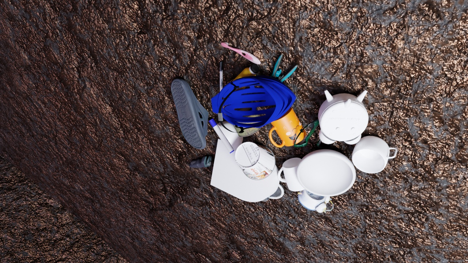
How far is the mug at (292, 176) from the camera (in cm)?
114.3
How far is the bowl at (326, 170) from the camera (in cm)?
105.7
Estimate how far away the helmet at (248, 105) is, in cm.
93.6
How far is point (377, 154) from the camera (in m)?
0.91
